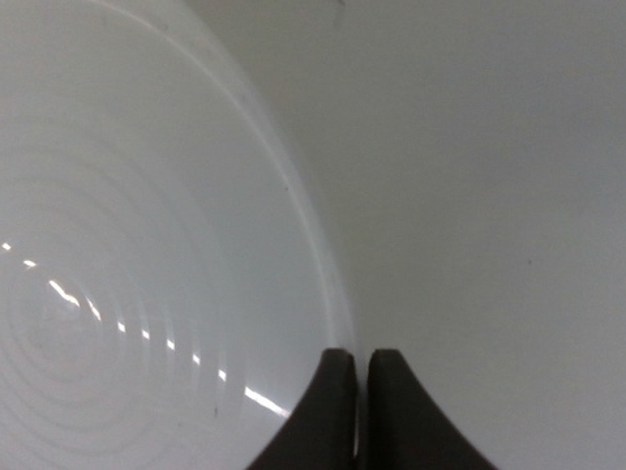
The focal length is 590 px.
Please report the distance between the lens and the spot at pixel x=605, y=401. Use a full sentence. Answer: Along the camera's viewing axis, the spot at pixel x=605, y=401 is 15.7 cm out.
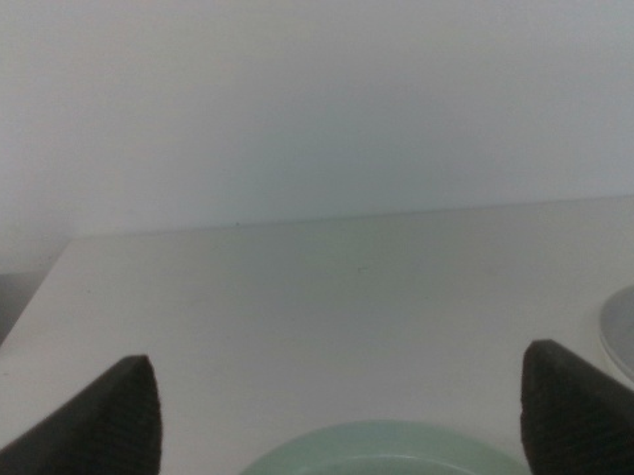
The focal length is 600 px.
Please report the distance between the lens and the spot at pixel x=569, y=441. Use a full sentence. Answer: Along the camera's viewing axis, the spot at pixel x=569, y=441 is 9.9 cm out.
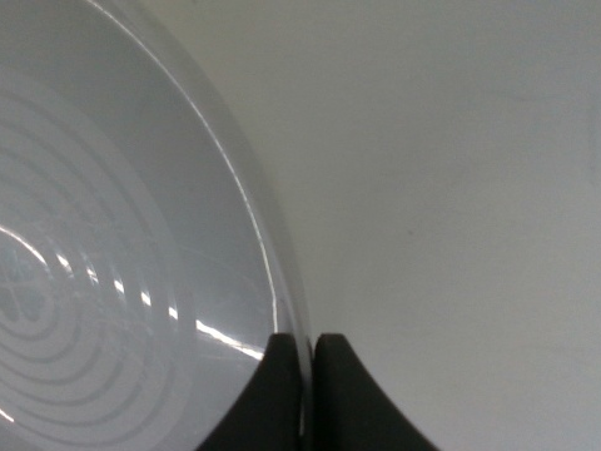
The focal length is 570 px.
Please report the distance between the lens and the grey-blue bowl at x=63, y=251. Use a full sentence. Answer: Along the camera's viewing axis, the grey-blue bowl at x=63, y=251 is 18.6 cm out.
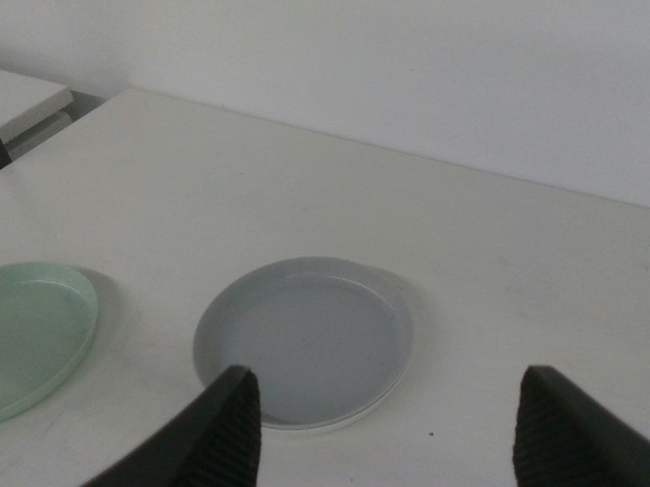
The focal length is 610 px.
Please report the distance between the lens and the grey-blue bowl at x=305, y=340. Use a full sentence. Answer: Along the camera's viewing axis, the grey-blue bowl at x=305, y=340 is 53.0 cm out.
